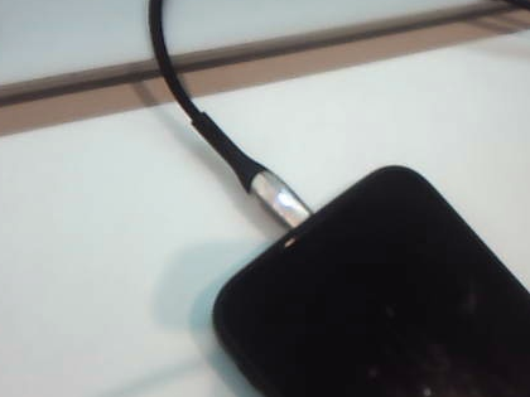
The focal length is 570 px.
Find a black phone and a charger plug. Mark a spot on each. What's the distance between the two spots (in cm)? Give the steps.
Black phone: pixel (465, 391), depth ≈ 16.1 cm
Charger plug: pixel (278, 202), depth ≈ 16.4 cm
Offset in the image plane ≈ 7.5 cm
Depth offset = 16.4 - 16.1 = 0.3 cm
Total distance = sqrt(offset in the image plane^2 + depth offset^2) = sqrt(7.5^2 + 0.3^2) = 7.5 cm
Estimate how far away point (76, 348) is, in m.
0.147
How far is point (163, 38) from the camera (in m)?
0.163
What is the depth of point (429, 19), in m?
0.202
